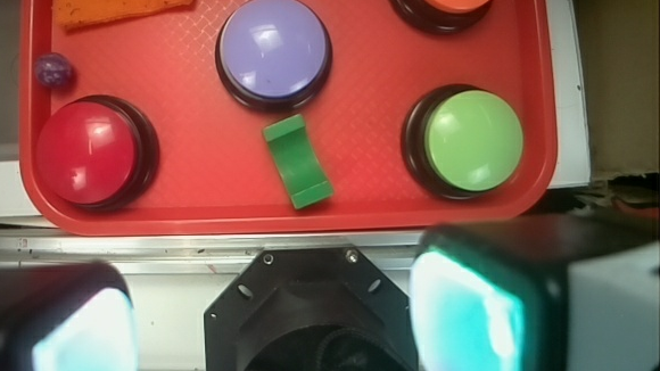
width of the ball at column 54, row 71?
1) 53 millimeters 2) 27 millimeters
2)
